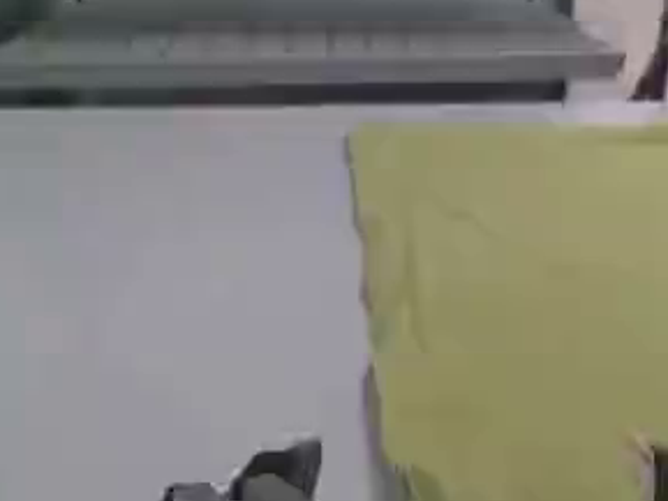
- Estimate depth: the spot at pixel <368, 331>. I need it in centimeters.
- 33.9cm
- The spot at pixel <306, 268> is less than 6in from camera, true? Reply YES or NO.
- NO
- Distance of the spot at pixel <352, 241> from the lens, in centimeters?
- 41.9cm
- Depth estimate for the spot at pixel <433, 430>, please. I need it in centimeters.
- 27.5cm
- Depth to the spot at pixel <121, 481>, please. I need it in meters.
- 0.264m
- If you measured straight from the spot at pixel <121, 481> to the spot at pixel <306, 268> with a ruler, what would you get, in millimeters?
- 157mm
